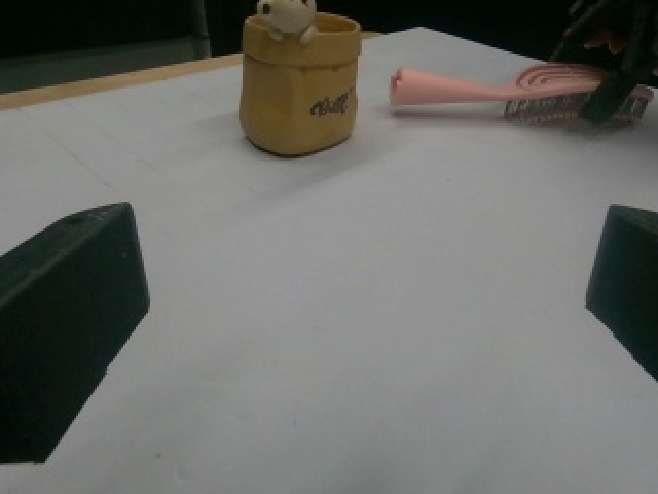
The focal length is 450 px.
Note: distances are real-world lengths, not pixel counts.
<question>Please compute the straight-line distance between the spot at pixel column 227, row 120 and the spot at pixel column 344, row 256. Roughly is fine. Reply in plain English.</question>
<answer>The straight-line distance between the spot at pixel column 227, row 120 and the spot at pixel column 344, row 256 is 19cm.</answer>
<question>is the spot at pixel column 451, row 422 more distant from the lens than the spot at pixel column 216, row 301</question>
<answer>no</answer>
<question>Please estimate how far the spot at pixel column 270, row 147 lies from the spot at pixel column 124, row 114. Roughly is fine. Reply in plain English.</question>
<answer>The actual distance between the spot at pixel column 270, row 147 and the spot at pixel column 124, row 114 is close to 13cm.</answer>
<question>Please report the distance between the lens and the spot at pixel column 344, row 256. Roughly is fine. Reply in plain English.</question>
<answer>The distance from the camera to the spot at pixel column 344, row 256 comes out to 22cm.</answer>
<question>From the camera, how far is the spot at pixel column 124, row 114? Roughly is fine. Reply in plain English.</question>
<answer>The camera is separated from the spot at pixel column 124, row 114 by 35cm.</answer>
